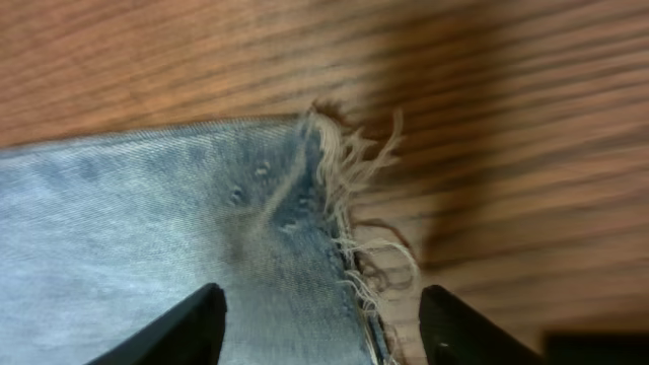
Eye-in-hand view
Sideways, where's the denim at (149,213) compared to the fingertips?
6.1cm left

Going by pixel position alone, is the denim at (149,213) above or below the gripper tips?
above

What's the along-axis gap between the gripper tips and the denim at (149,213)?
approximately 2.8cm

